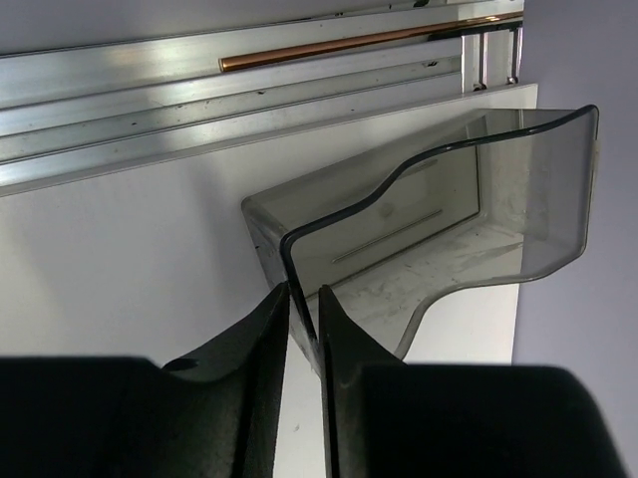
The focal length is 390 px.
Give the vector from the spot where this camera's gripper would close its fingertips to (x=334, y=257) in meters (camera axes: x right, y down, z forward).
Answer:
(0.015, -0.009, 0.057)

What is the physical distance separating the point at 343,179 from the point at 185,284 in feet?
0.303

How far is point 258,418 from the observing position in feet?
0.252

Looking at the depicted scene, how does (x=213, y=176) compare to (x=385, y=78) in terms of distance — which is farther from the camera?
(x=385, y=78)

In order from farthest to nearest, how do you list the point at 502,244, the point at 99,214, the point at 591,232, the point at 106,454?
the point at 591,232, the point at 502,244, the point at 99,214, the point at 106,454

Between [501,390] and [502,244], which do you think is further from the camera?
[502,244]

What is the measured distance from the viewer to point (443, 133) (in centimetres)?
21.7

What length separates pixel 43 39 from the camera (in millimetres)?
141

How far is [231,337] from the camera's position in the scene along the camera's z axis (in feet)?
0.296

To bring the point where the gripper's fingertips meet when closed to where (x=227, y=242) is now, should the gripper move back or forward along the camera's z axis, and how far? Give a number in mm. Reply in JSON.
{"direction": "forward", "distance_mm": 36}

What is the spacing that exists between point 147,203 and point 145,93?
45 mm

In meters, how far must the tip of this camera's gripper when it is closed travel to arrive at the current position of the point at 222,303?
0.063

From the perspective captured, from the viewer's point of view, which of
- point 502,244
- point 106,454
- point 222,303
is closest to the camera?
point 106,454

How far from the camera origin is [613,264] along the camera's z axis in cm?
23.5

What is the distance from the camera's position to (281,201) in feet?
0.614

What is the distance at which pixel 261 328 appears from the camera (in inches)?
3.77

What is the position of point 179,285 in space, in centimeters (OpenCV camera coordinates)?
(-6.4, 2.0, 18.2)

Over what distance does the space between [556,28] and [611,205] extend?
0.107 metres

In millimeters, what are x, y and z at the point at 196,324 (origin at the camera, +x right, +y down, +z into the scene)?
(-60, 41, 192)

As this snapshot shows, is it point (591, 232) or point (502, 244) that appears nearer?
point (502, 244)

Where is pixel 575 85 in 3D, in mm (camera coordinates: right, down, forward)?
(149, -91, 223)

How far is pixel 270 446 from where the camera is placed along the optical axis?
0.098 metres

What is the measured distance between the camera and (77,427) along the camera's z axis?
0.030 meters

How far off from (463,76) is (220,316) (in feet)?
0.624

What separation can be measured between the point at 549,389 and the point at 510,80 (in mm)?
256

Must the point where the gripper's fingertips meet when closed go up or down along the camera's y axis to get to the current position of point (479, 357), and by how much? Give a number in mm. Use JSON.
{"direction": "down", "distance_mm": 73}

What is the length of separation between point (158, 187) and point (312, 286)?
0.290 feet
